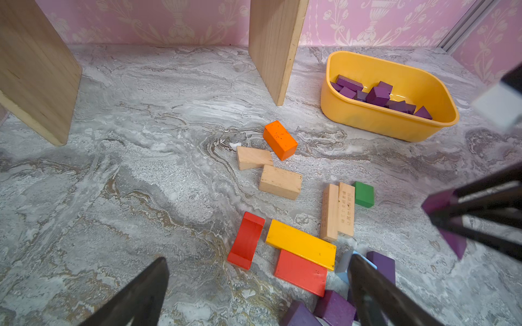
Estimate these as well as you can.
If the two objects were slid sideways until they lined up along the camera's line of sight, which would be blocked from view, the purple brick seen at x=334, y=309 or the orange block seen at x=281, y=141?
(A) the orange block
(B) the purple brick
A
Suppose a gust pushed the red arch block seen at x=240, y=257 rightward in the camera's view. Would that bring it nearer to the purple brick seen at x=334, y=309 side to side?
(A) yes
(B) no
A
